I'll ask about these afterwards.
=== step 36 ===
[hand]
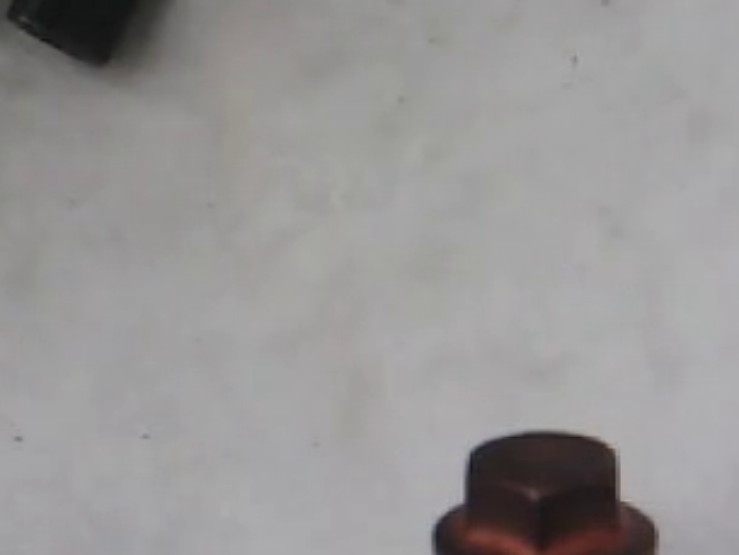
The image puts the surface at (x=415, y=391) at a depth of 196 mm.
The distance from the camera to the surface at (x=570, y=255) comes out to 192 mm.
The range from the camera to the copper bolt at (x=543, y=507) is 96 mm.
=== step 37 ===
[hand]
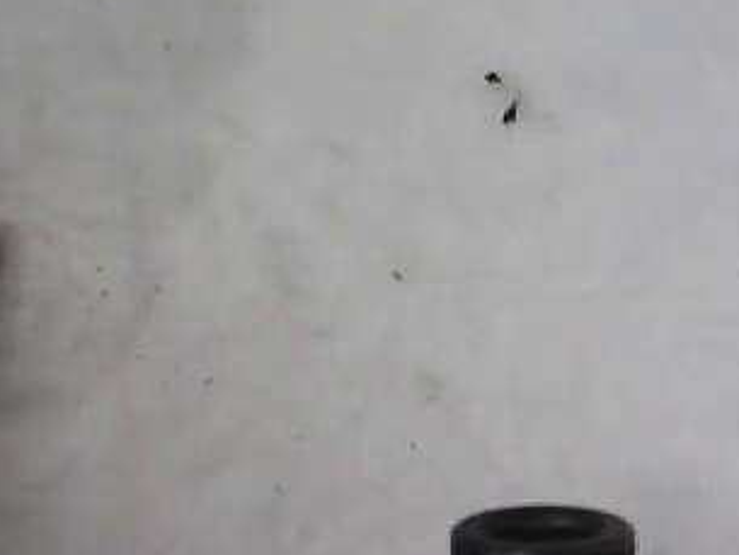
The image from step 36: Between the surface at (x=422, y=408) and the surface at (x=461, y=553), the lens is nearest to the surface at (x=461, y=553).
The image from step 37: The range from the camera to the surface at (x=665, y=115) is 264 mm.
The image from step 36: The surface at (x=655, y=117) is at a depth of 191 mm.
